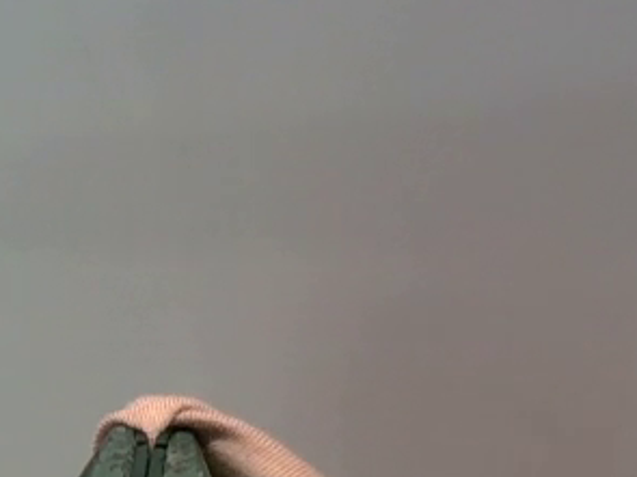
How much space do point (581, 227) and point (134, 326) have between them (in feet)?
0.61

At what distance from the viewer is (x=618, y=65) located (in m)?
0.31

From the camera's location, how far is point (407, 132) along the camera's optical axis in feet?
1.08

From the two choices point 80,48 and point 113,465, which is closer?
point 113,465

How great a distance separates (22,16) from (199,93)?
77 millimetres

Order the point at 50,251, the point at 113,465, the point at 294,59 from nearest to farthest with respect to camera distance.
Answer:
the point at 113,465 < the point at 294,59 < the point at 50,251

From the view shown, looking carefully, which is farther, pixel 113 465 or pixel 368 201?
pixel 368 201

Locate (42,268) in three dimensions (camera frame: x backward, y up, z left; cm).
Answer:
(-36.8, -1.3, 12.4)

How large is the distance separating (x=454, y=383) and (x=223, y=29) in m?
0.17

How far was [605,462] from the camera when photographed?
0.36m

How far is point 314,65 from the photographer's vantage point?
0.33m

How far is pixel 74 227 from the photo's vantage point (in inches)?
14.17

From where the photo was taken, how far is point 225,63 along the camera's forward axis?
1.081 feet

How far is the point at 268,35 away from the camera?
1.064 ft

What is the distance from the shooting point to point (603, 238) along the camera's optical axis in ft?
1.09

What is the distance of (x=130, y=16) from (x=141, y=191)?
0.07m

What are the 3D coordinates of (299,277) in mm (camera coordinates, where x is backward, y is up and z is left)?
(-354, -16, 9)

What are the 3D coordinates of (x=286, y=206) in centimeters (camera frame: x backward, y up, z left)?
(-34.5, 1.2, 1.4)

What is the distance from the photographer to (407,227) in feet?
1.12

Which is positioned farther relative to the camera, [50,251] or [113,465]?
[50,251]

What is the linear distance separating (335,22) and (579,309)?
0.468ft

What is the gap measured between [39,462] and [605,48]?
30.7 cm

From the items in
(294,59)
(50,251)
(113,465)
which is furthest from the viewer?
(50,251)
